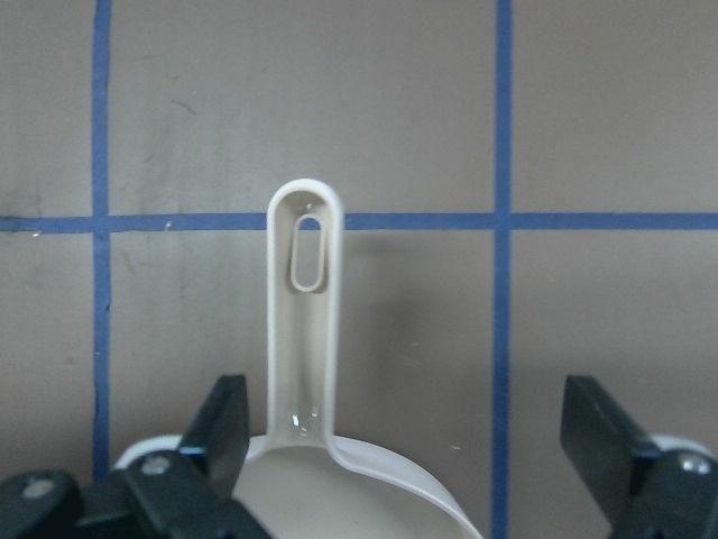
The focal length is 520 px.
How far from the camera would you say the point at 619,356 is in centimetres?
29.4

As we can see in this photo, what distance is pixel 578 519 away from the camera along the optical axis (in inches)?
11.39

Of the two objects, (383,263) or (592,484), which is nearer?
(592,484)

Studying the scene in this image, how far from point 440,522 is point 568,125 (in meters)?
0.234

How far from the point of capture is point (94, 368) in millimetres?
307

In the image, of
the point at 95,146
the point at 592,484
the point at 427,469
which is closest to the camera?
the point at 592,484

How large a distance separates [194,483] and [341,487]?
0.208m

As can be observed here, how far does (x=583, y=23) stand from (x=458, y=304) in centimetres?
18.1

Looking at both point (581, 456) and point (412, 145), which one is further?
point (412, 145)

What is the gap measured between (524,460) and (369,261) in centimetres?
14.3

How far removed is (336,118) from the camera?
1.014 feet

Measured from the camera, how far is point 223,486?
0.119 m

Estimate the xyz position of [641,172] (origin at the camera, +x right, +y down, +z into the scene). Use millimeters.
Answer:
(160, -55, 299)

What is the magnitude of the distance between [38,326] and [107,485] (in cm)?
25.3

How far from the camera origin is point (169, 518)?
0.281 feet

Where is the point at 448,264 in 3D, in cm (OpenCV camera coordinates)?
(4.9, -0.2, 30.1)

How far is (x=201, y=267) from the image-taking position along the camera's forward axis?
30.8cm

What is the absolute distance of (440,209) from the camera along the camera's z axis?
0.995 feet

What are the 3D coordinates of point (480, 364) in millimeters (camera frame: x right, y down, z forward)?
(67, 56, 297)

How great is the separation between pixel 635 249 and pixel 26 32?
15.34 inches

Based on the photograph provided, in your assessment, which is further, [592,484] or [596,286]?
[596,286]

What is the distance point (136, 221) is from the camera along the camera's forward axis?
1.021 feet

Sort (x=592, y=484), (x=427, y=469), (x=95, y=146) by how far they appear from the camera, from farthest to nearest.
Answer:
(x=95, y=146) → (x=427, y=469) → (x=592, y=484)
